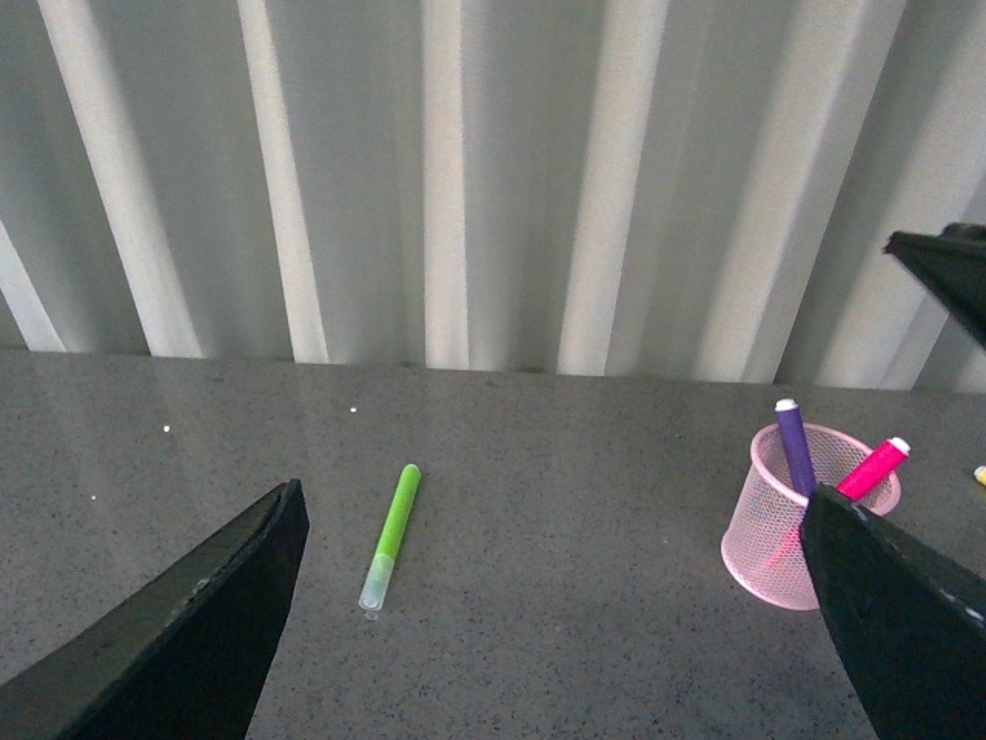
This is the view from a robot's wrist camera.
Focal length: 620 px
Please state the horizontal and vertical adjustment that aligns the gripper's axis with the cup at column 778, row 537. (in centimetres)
right: 17.6, down: 21.5

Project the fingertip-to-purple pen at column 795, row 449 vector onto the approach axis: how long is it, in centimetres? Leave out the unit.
22.2

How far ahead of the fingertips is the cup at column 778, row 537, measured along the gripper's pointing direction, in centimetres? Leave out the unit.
21.2

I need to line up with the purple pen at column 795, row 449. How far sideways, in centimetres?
right: 17.5

